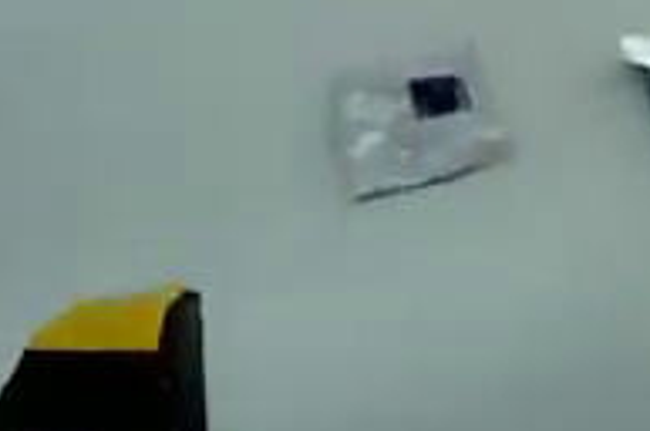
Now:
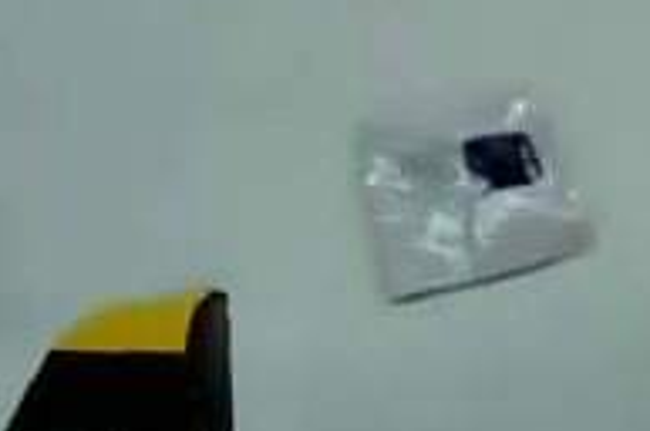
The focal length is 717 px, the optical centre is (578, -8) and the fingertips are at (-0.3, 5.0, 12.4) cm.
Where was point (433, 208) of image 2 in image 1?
[386, 131]
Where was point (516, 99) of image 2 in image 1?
[455, 48]
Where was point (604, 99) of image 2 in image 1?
[525, 47]
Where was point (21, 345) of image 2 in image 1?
[16, 308]
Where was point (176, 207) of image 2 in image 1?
[164, 174]
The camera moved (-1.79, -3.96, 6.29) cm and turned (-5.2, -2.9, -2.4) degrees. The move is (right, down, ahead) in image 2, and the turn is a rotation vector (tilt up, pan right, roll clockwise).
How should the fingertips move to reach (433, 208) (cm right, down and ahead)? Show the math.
Same point in image 1: (386, 131)
Lens distortion: small
Corrected for the turn = (386, 131) rotated by (5.2, 2.9, 2.4) degrees = (422, 56)
Shift in y = 56 - 208 = -152 px
Pixels from centre = 56 - (-8) = 64 px
Depth = (focal length * move down - pixels from centre * move ahead) / shift = (717 * (-3.96) - 64 * 6.29) / (-152) = (-2839.32 - 402.56) / (-152) = -3241.88 / (-152) = 21.3 cm
Right of the camera: about -4.5 cm
Down from the camera: about 6.7 cm
Offset = (right, down, depth) - fingertips = (-4.5, 6.7, 21.3) - (-0.3, 5.0, 12.4) = (-4.2, 1.7, 8.9) cm
Between the fingers? no
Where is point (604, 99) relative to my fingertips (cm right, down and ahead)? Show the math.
Same point in image 1: (525, 47)
Lens distortion: small
Corrected for the turn = (525, 47) rotated by (5.2, 2.9, 2.4) degrees = (561, -20)
Shift in y = -20 - 99 = -119 px
Pixels from centre = -20 - (-8) = -12 px
Depth = (focal length * move down - pixels from centre * move ahead) / shift = (717 * (-3.96) - (-12) * 6.29) / (-119) = (-2839.32 - (-75.48)) / (-119) = -2763.84 / (-119) = 23.2 cm
Right of the camera = (x - centre x) * depth / focal length = (604 - 578) * 23.2 / 717 = 0.8 cm
Down from the camera = (y - centre y) * depth / focal length = (99 - (-8)) * 23.2 / 717 = 3.5 cm
Offset = (right, down, depth) - fingertips = (0.8, 3.5, 23.2) - (-0.3, 5.0, 12.4) = (1.1, -1.5, 10.8) cm
Between the fingers? no
